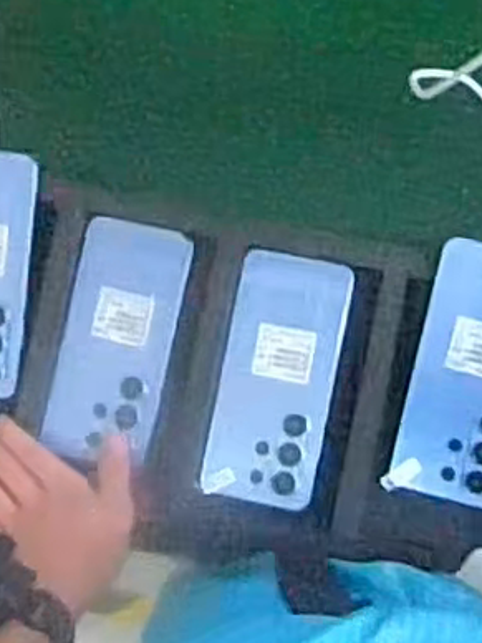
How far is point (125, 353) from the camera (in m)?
0.72
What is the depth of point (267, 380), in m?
0.70
